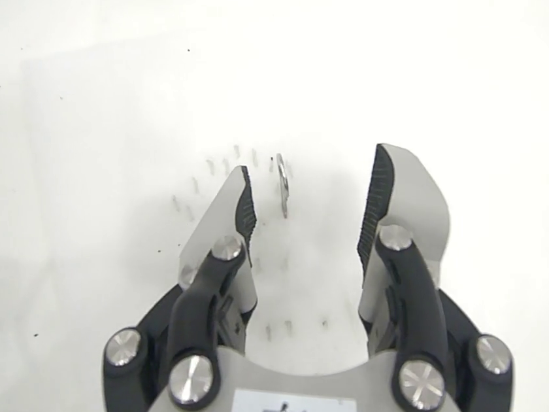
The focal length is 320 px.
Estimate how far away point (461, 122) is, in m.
0.165
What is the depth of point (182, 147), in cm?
14.8
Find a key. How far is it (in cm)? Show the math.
Position in the image: (285, 186)
Edge pixels: (280, 153), (287, 216)
Size in pixels = sqrt((287 - 280)**2 + (216 - 153)**2) = 63 px
Real size ~ 3.0 cm
Depth = focal length * real size / size in pixels = 320 * 3.0 / 63 = 15.2 cm
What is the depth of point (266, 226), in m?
0.148
